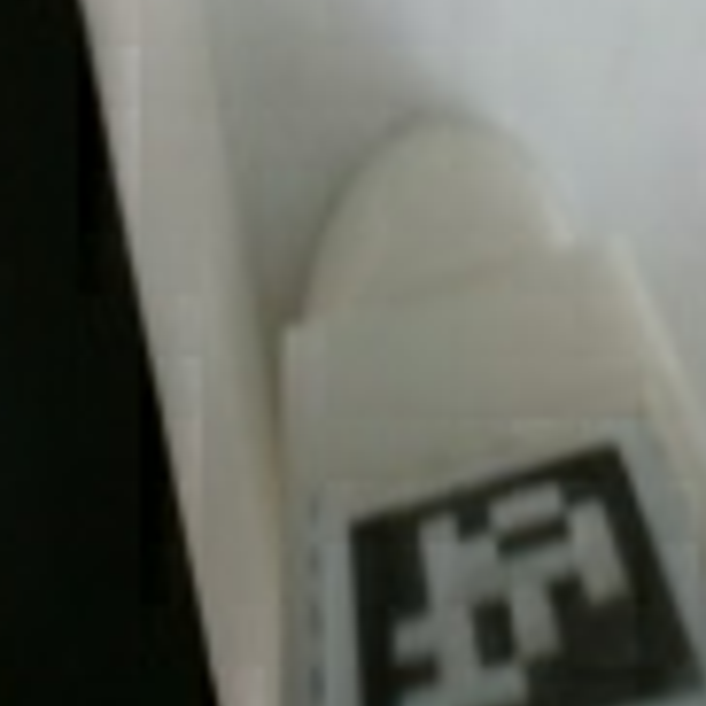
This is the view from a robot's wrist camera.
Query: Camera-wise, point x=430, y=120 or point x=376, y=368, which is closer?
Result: point x=376, y=368
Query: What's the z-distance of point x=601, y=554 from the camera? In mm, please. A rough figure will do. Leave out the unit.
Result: 77
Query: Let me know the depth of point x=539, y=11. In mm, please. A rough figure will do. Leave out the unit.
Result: 134
